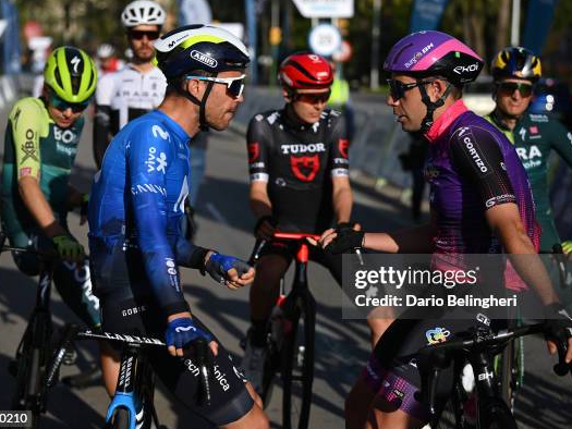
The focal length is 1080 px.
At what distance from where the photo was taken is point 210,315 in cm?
949

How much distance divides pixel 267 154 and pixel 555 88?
30.3 metres

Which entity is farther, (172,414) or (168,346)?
(172,414)

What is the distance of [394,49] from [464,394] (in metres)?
1.44

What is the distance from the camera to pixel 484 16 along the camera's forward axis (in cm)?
7628

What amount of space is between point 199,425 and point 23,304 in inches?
154

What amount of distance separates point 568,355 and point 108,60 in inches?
668

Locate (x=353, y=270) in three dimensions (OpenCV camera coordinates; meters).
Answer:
(0.41, 0.34, 6.60)

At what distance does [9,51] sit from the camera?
6218 centimetres

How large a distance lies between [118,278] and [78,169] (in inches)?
684

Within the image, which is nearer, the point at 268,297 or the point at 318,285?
the point at 268,297

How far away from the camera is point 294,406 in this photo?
642 cm

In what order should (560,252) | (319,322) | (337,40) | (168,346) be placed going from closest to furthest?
1. (168,346)
2. (560,252)
3. (319,322)
4. (337,40)

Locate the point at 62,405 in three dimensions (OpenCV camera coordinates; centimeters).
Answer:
(-143, 122, 690)

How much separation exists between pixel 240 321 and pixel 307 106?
312cm

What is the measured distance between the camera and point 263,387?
6611mm

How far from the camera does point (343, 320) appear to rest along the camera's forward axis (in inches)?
372

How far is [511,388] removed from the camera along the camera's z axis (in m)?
5.58

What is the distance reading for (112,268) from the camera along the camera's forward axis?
4.26 meters

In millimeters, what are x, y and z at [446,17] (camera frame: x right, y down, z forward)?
(10784, -13242, 72769)

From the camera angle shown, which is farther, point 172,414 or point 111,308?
point 172,414

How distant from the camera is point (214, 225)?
1461 centimetres

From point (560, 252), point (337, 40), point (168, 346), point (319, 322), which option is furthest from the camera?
point (337, 40)
